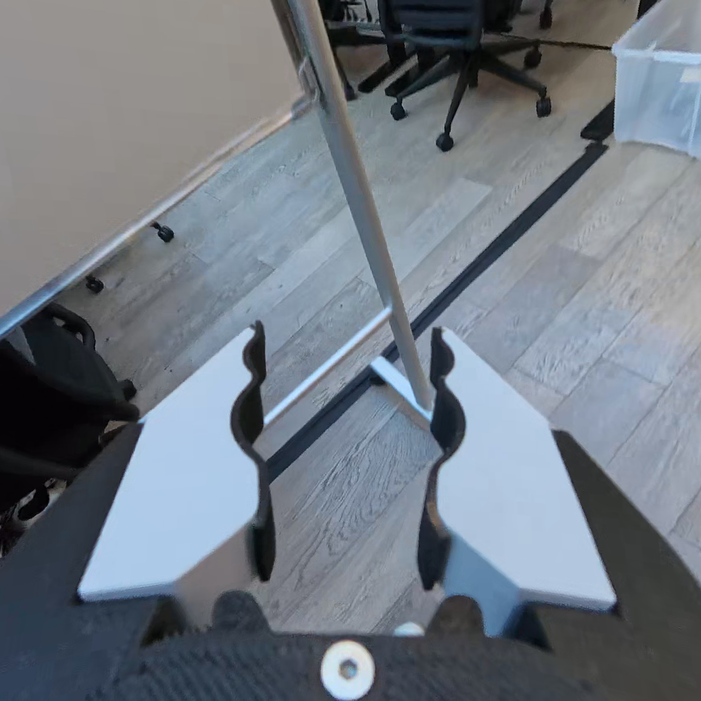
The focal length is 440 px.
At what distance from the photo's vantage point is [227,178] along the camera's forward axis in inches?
91.41

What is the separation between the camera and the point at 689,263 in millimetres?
1270

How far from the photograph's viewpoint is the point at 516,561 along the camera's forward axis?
0.06 m

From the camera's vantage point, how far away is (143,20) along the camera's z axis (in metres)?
0.40

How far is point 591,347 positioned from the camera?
121.4 centimetres

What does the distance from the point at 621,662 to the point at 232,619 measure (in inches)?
1.94

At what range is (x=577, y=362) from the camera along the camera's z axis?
1202 mm

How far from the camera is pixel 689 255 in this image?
4.210 feet

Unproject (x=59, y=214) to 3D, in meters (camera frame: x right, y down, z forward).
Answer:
(-0.280, -0.130, 0.428)

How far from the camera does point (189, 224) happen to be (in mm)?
2179

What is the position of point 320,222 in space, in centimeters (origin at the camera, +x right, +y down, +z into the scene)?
(-12.7, -53.6, 188.5)

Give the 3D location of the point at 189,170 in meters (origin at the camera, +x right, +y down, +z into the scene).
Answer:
(-0.174, -0.195, 0.485)

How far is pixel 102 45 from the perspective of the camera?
38.9 centimetres
